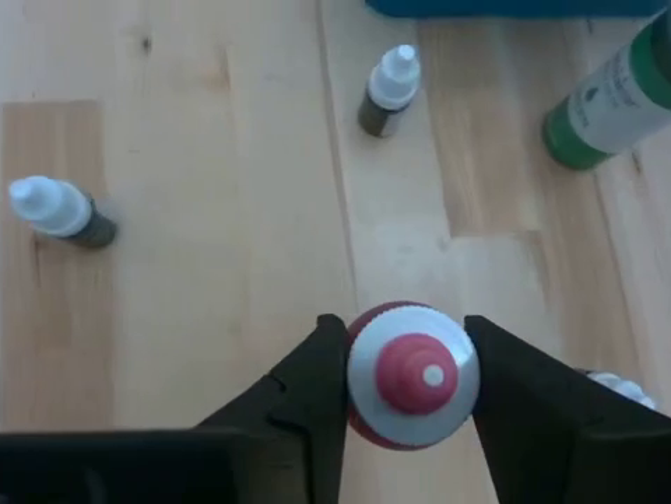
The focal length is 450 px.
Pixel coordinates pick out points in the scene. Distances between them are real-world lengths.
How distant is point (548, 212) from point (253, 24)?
0.159 m

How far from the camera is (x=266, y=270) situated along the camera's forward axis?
0.614ft

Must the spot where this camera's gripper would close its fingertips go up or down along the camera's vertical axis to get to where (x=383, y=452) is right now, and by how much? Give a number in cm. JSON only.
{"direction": "down", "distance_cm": 6.1}

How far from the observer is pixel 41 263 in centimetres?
18.0

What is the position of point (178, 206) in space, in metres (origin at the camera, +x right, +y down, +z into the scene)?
(-0.064, -0.019, 0.188)

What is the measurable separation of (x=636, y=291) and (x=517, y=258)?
60 millimetres

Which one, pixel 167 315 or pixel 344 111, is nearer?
pixel 167 315

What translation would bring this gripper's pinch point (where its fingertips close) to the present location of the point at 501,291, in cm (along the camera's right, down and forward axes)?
(5.6, -0.2, 8.6)

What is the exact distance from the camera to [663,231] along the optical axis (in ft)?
0.681

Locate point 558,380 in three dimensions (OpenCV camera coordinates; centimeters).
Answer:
(3.5, 2.0, 6.9)

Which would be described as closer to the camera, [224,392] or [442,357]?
[442,357]

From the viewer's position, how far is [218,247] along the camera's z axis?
0.613 feet

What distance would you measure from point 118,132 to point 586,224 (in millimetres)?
211

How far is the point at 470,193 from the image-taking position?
201 mm

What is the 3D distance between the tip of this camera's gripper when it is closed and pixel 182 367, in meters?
0.106

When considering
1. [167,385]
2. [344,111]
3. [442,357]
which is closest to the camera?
[442,357]

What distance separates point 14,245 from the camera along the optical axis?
180 mm

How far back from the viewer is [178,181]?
7.48 inches

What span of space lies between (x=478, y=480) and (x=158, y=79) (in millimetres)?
215

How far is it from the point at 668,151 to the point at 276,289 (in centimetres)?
20.4

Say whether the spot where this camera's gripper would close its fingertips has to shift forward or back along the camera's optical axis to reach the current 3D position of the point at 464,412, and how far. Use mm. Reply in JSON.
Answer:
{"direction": "back", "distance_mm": 22}

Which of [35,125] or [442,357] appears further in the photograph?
[35,125]

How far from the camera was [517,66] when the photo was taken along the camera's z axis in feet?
0.706

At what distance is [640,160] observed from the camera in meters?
0.213

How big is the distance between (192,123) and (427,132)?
4.05 inches

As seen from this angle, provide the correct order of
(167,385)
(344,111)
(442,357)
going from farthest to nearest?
1. (344,111)
2. (167,385)
3. (442,357)

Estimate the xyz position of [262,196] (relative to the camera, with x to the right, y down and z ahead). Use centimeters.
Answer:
(-3.1, -2.3, 19.2)
